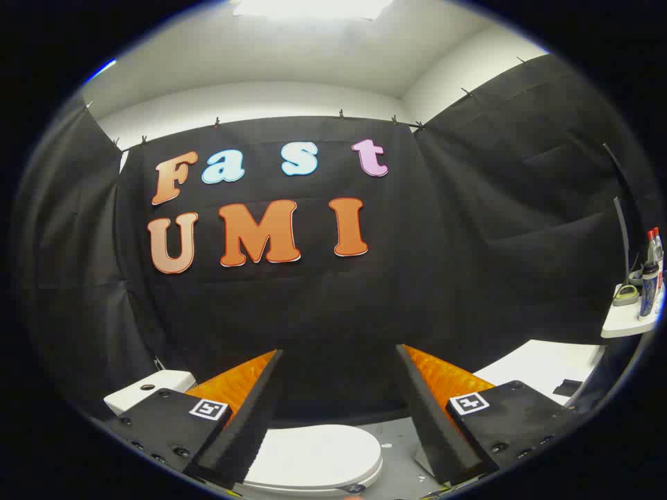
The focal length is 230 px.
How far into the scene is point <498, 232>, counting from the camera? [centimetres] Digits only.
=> 98.0
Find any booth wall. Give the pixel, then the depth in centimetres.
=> <333, 305>, 106.3 centimetres
